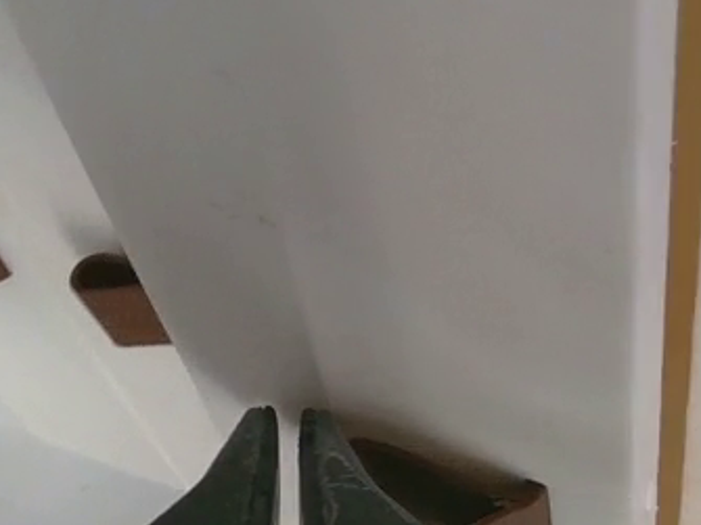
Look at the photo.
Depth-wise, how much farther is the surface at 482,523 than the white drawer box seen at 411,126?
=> Roughly 1.2 in farther from the camera.
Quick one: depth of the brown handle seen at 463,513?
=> Somewhere near 5.6 in.
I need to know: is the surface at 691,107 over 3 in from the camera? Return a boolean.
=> True
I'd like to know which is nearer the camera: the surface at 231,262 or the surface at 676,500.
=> It looks like the surface at 231,262 is nearer.
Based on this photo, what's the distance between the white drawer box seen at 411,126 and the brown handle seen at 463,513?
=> Best guess: 2.6 in.
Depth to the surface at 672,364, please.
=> 5.8 in.
